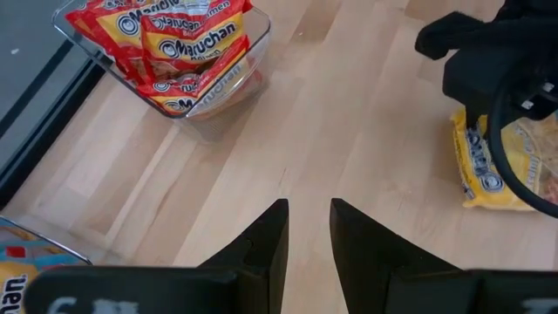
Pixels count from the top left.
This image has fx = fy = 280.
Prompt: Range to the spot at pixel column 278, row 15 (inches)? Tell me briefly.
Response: It's roughly 17.3 in from the lens.

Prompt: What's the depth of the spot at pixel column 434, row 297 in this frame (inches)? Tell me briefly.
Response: Roughly 1.7 in.

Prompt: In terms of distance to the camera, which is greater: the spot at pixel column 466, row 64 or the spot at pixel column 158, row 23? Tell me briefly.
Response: The spot at pixel column 158, row 23 is further away.

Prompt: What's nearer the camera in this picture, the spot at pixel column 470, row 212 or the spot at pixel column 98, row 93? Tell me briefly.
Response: Pretty sure it's the spot at pixel column 470, row 212.

